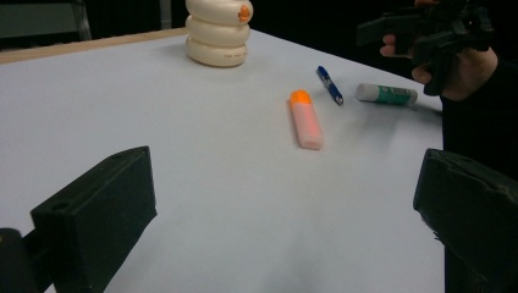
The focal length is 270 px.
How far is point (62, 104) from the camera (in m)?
0.276
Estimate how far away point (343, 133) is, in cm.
32.4
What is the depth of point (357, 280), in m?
0.171
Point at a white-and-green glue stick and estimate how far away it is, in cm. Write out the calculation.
Position in the image: (386, 93)
Edges: (355, 91), (417, 98)
Apparent size = √((417 − 355)² + (98 − 91)²) = 62 px
True size ≈ 10.3 cm
Distance from the camera = focal length × true size ÷ apparent size = 270 × 10.3 ÷ 62 = 44.9 cm
